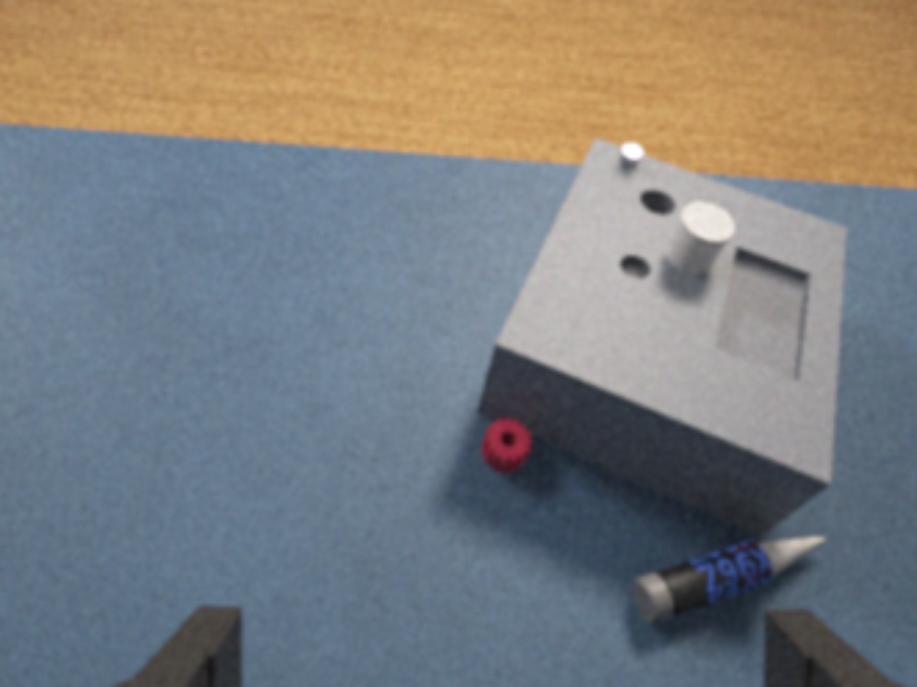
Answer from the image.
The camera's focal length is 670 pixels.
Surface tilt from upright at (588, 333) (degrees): 90°
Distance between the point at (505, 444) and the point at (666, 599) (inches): 3.5 inches
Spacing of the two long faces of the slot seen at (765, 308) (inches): 1.4 inches
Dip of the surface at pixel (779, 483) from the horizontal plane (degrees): 90°
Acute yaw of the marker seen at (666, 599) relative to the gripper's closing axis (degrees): 18°
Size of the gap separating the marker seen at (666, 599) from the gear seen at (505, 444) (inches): 2.5 inches
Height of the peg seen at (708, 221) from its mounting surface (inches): 0.9 inches
